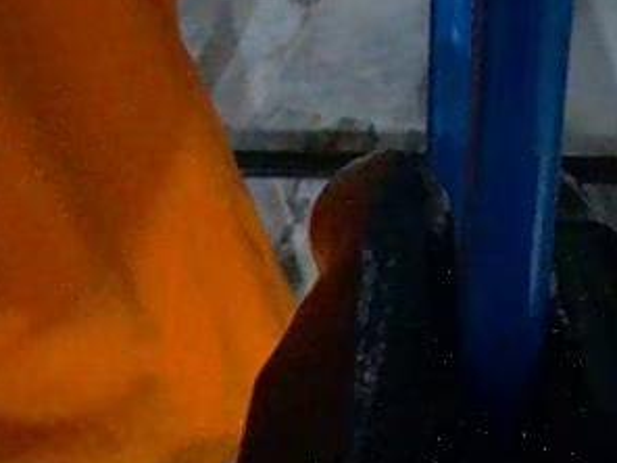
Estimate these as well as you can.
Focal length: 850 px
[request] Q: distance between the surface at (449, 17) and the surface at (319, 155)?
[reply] about 73.1 cm
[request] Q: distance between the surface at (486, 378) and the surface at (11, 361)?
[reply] about 26.5 cm
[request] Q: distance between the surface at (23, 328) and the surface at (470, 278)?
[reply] about 26.7 cm
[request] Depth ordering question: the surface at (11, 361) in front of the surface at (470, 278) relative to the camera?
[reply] no
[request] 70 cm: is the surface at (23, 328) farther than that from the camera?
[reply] no
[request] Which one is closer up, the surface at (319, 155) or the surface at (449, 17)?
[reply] the surface at (449, 17)
